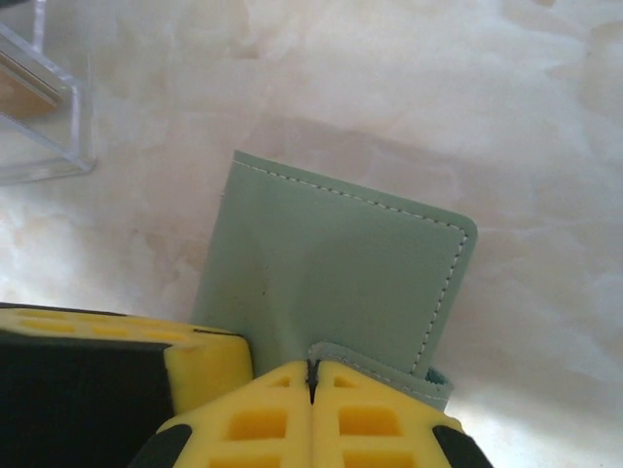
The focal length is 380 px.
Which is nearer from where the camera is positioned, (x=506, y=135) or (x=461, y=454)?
(x=461, y=454)

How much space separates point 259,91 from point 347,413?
0.338ft

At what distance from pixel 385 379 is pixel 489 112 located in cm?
7.7

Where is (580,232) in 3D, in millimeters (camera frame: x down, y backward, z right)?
(-1, -99, 70)

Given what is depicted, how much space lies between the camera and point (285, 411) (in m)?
0.07

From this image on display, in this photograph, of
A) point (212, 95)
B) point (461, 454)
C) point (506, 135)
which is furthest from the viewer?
point (212, 95)

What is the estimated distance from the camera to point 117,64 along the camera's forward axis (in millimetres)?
148

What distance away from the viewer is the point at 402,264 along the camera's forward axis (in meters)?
0.10

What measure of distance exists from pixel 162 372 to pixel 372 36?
0.352ft

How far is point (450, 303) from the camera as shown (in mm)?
93

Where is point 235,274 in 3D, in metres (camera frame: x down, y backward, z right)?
(0.011, -0.114, -0.023)

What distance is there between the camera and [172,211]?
5.58 inches

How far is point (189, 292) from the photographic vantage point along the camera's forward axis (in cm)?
14.0

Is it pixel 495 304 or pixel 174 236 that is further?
pixel 174 236

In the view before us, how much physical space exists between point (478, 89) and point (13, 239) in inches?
7.80

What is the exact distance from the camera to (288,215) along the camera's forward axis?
10.5cm

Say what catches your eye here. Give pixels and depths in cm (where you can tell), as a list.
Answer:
- card holder (331,263): 10.0 cm
- transparent tray (39,107)

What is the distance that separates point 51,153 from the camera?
16.2cm
